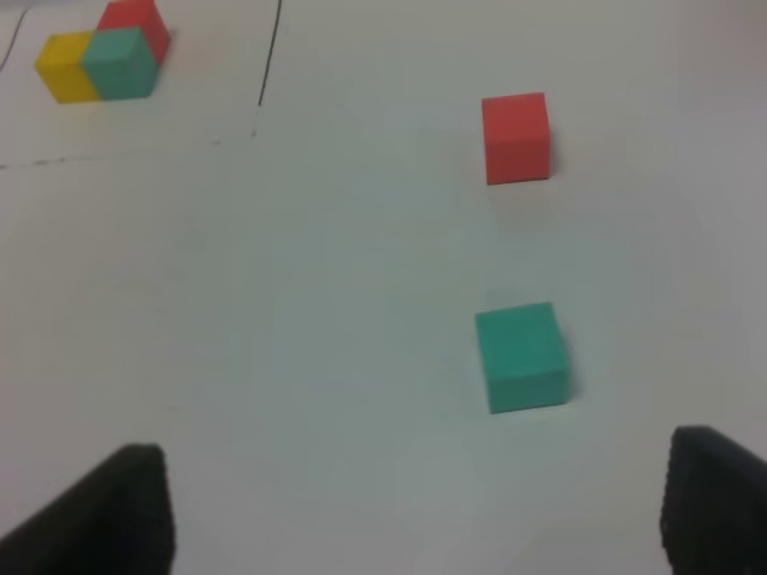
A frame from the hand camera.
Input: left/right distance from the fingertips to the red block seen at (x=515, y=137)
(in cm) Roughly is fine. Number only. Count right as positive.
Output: 8
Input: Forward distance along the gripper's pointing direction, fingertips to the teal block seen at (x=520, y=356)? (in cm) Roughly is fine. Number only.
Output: 23
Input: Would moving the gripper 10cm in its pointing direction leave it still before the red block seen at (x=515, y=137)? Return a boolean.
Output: true
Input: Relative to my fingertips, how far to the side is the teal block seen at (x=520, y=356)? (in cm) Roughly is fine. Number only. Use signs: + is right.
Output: 7
